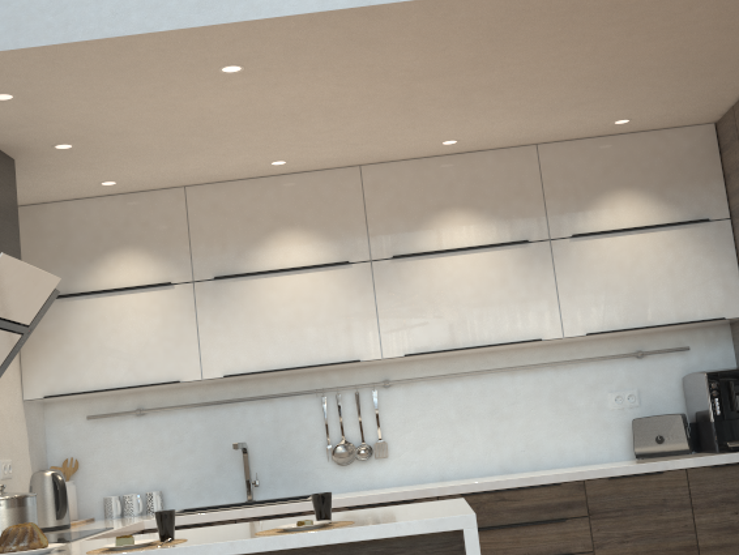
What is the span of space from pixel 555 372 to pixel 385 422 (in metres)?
0.88

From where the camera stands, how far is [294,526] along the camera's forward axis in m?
3.52

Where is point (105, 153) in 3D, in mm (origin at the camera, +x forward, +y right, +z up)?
(4877, -1117, 524)

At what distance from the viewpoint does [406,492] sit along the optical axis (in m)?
5.12

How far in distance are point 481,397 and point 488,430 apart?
16 centimetres

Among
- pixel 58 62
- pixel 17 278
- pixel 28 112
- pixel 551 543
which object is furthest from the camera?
pixel 551 543

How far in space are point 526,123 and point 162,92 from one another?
178 centimetres

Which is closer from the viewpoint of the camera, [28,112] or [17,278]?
[28,112]

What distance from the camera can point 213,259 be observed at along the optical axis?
5574 mm

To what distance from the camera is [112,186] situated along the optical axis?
215 inches

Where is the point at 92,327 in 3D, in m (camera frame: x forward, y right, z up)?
(5.55, -1.33, -0.24)

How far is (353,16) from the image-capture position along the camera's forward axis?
11.9 ft

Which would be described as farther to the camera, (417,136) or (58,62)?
(417,136)

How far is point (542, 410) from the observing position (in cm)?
574

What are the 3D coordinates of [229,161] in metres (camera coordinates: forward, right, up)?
(5.25, -0.64, 0.53)

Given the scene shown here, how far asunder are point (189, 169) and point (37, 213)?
879 millimetres

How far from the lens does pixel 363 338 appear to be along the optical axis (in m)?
5.50

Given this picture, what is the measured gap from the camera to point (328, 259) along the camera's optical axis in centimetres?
555

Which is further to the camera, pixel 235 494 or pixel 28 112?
pixel 235 494

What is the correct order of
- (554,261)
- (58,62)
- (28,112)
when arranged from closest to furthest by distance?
(58,62), (28,112), (554,261)

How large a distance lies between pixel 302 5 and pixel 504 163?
7.29ft

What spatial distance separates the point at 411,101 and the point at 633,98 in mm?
1028

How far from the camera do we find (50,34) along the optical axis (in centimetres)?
357
